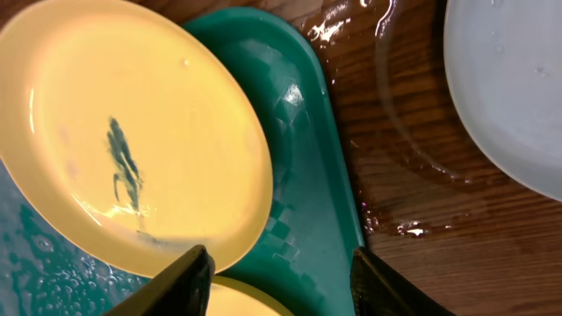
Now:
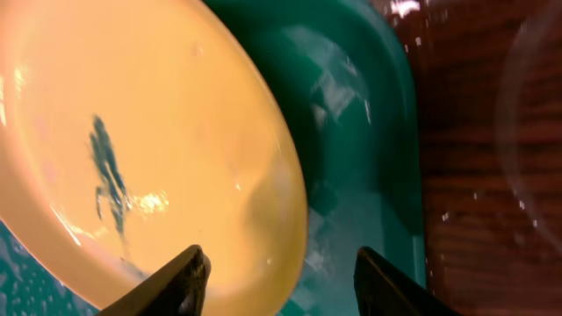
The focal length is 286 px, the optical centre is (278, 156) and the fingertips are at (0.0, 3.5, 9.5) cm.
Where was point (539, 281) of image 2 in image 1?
[422, 183]
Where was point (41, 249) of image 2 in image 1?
[71, 232]
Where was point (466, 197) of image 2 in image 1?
[371, 136]
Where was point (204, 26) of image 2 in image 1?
[182, 42]
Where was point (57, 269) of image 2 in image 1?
[86, 245]
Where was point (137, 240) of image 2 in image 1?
[150, 213]
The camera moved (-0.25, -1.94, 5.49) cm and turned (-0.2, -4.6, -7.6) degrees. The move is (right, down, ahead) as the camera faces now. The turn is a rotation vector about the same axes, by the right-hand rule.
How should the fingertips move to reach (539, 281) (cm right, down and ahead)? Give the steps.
Same point in image 1: (422, 183)
Lens distortion: small
Corrected for the turn = (422, 183) rotated by (0.2, 4.6, 7.6) degrees = (447, 204)
Shift in x = 447 − 539 = -92 px
Pixels from centre = 447 − 278 = 169 px
Depth = (focal length × move right − pixels from centre × move ahead) ÷ shift = (286 × (-0.25) − 169 × 5.49) ÷ (-92) = (-71.5 − 927.81) ÷ (-92) = -999.31 ÷ (-92) = 10.9 cm
Right of the camera ≈ 10.1 cm
Down from the camera ≈ 4.8 cm
From the fingertips = (right, down, depth) − fingertips = (10.1, 4.8, 10.9) − (0.0, 3.5, 9.5) = (10.1, 1.3, 1.4) cm
Is that point where the fingertips would close? no
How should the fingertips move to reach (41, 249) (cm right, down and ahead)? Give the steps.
Same point in image 1: (71, 232)
Lens distortion: small
Corrected for the turn = (71, 232) rotated by (0.2, 4.6, 7.6) degrees = (97, 202)
Shift in x = 97 − 41 = 56 px
Pixels from centre = 97 − 278 = -181 px
Depth = (focal length × move right − pixels from centre × move ahead) ÷ shift = (286 × (-0.25) − (-181) × 5.49) ÷ 56 = (-71.5 − (-993.69)) ÷ 56 = 922.19 ÷ 56 = 16.5 cm
Right of the camera ≈ -13.9 cm
Down from the camera ≈ 5.4 cm
From the fingertips = (right, down, depth) − fingertips = (-13.9, 5.4, 16.5) − (0.0, 3.5, 9.5) = (-13.9, 1.9, 7.0) cm
Is that point where the fingertips would close? no
